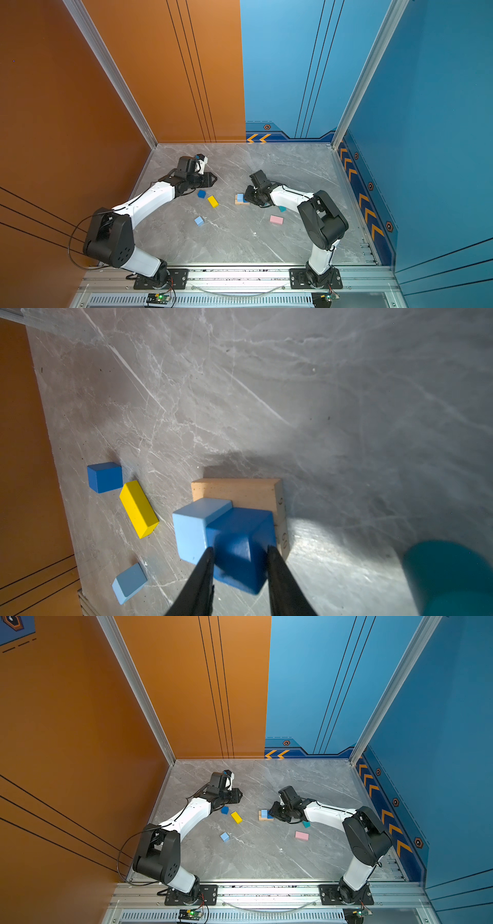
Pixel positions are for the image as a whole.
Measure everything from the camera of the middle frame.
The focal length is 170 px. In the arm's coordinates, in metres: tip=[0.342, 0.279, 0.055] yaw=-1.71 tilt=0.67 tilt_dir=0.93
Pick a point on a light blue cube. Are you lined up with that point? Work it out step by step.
Light blue cube: at (192, 534)
Spot straight below the gripper: (239, 556)
Offset right in the image ≈ -0.032 m
Offset up in the image ≈ 0.004 m
Image right, in the arm's axes = (cos(yaw), sin(yaw)) = (cos(-1.71), sin(-1.71)) = (-0.139, -0.990)
Image up, in the arm's axes = (-sin(yaw), cos(yaw)) = (0.990, -0.139)
Move = offset right × image right + offset up × image up = -0.032 × (-0.139, -0.990) + 0.004 × (0.990, -0.139) = (0.008, 0.031) m
New position = tip + move = (0.342, 0.279) + (0.008, 0.031) = (0.350, 0.310) m
Distance to move = √(0.008² + 0.031²) = 0.032 m
Lined up (within 0.02 m)? 0.032 ≥ 0.02, so no
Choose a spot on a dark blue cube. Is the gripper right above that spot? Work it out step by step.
Dark blue cube: at (240, 529)
Spot straight below the gripper: (239, 556)
Offset right in the image ≈ 0.001 m
Offset up in the image ≈ 0.014 m
Image right, in the arm's axes = (cos(yaw), sin(yaw)) = (cos(-1.71), sin(-1.71)) = (-0.139, -0.990)
Image up, in the arm's axes = (-sin(yaw), cos(yaw)) = (0.990, -0.139)
Move = offset right × image right + offset up × image up = 0.001 × (-0.139, -0.990) + 0.014 × (0.990, -0.139) = (0.014, -0.003) m
New position = tip + move = (0.342, 0.279) + (0.014, -0.003) = (0.356, 0.276) m
Distance to move = √(0.014² + (-0.003)²) = 0.014 m
Lined up (within 0.02 m)? 0.014 < 0.02, so yes
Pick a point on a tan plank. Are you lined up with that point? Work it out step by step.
Tan plank: at (240, 491)
Spot straight below the gripper: (239, 556)
Offset right in the image ≈ -0.015 m
Offset up in the image ≈ 0.024 m
Image right, in the arm's axes = (cos(yaw), sin(yaw)) = (cos(-1.71), sin(-1.71)) = (-0.139, -0.990)
Image up, in the arm's axes = (-sin(yaw), cos(yaw)) = (0.990, -0.139)
Move = offset right × image right + offset up × image up = -0.015 × (-0.139, -0.990) + 0.024 × (0.990, -0.139) = (0.026, 0.012) m
New position = tip + move = (0.342, 0.279) + (0.026, 0.012) = (0.368, 0.291) m
Distance to move = √(0.026² + 0.012²) = 0.029 m
Lined up (within 0.02 m)? 0.029 ≥ 0.02, so no
